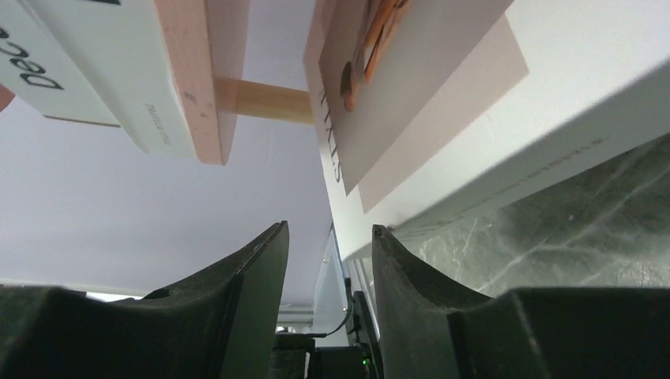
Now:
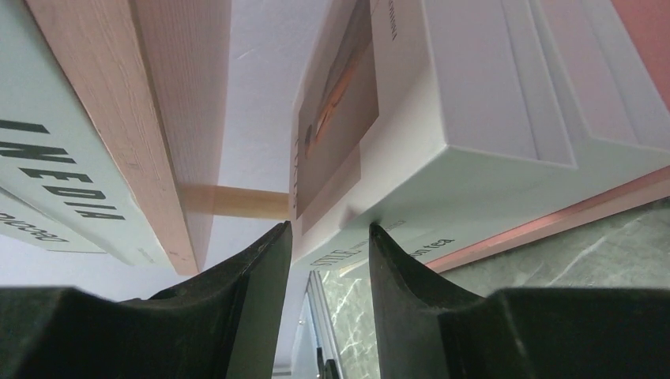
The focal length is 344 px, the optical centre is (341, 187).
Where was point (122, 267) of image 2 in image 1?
[143, 196]
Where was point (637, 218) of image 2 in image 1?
out of view
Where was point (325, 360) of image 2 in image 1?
[354, 291]
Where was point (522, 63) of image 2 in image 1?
out of view
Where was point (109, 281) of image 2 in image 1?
[130, 210]
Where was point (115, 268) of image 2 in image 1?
[136, 196]
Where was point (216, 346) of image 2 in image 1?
on the gripper
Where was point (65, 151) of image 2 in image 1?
out of view
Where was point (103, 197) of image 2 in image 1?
out of view
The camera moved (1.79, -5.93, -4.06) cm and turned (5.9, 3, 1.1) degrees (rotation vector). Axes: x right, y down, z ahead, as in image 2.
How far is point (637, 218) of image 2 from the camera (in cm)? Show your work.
Match in image 1: out of view, so can't triangulate
Depth by eye ~ 14.3 cm
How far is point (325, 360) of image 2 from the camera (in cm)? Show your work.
Match in image 1: (354, 291)
Lens distortion: small
Corrected for the turn = (354, 291) rotated by (-5.9, -3, -1.1) degrees = (339, 331)
Shift in y = 331 - 360 = -29 px
Pixels from centre = 331 - 187 = 144 px
Depth = (focal length * move down - pixels from centre * move ahead) / shift = (344 * (-5.93) - 144 * (-4.06)) / (-29) = (-2039.92 - (-584.64)) / (-29) = -1455.28 / (-29) = 50.2 cm
